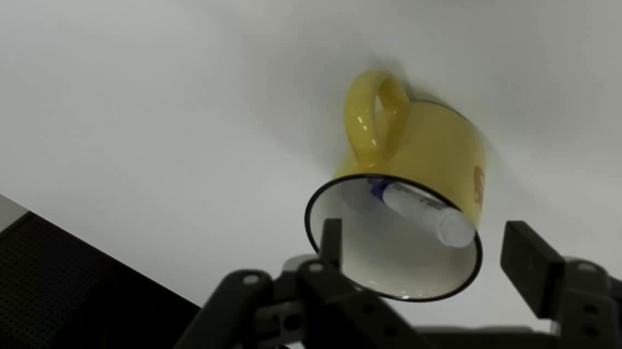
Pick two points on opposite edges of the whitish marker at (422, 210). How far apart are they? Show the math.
Actual span ~ 1.5 cm
Opposite edges: (415, 223), (431, 198)
Span in the image = sqrt((431 - 415)**2 + (223 - 198)**2) = 30 px
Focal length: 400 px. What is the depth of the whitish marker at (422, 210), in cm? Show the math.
Depth = focal length * actual span / span in the image = 400 * 1.5 / 30 = 20.0 cm
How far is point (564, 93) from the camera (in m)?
0.217
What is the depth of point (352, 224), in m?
0.260
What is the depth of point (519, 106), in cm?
22.9
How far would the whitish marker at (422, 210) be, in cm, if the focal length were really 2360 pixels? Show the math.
Depth = focal length * actual span / span in the image = 2360 * 1.5 / 30 = 118.0 cm
